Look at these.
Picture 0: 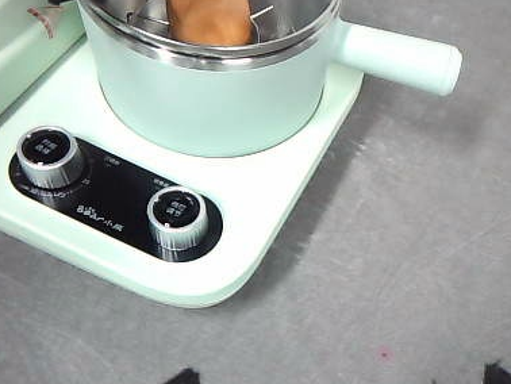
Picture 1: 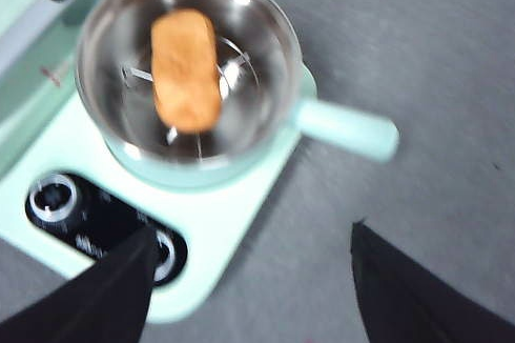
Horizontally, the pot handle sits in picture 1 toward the right.
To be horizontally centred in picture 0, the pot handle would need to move left.
